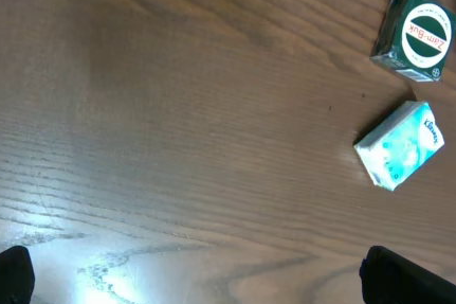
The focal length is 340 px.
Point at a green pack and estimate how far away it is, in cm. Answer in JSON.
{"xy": [420, 25], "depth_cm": 30.4}
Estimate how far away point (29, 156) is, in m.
0.259
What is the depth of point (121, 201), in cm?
28.2
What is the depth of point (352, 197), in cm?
34.4
